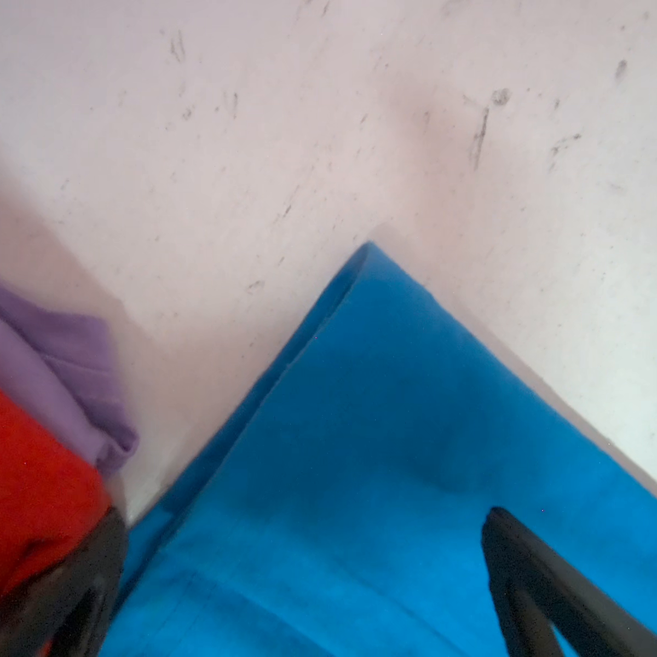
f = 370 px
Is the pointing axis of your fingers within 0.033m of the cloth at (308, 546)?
yes
